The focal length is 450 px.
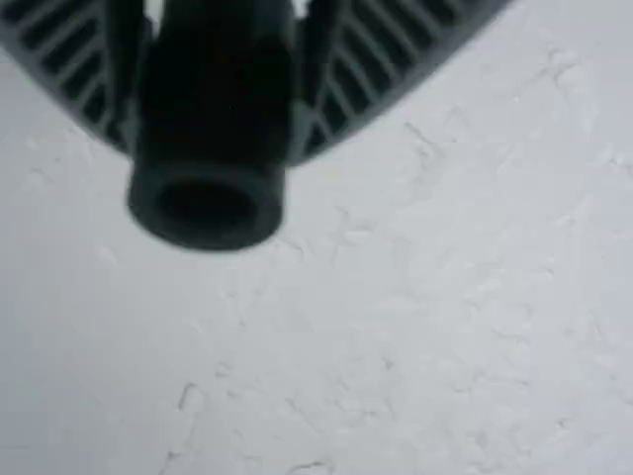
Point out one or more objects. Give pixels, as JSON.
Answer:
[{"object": "black tubular sleeve", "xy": [209, 168]}]

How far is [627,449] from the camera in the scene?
7.17 inches
